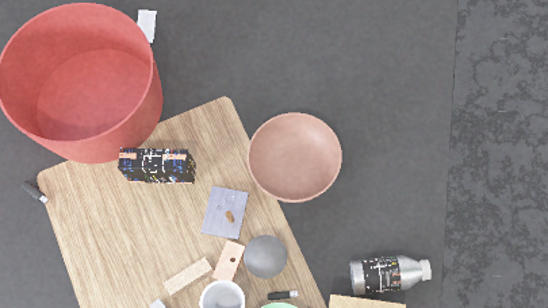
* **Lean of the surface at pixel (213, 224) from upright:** 90 deg
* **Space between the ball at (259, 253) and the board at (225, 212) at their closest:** 0.027 m
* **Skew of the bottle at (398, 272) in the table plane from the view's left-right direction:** 6 deg
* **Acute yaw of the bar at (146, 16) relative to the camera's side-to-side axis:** 88 deg
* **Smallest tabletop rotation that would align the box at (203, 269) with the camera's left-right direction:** 32 deg
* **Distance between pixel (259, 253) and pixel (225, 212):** 0.089 m
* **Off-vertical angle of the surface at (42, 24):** 4 deg
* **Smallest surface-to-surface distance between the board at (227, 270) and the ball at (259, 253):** 0.010 m
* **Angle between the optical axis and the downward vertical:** 20 deg
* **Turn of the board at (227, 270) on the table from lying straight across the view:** 69 deg
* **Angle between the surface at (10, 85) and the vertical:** 5 deg
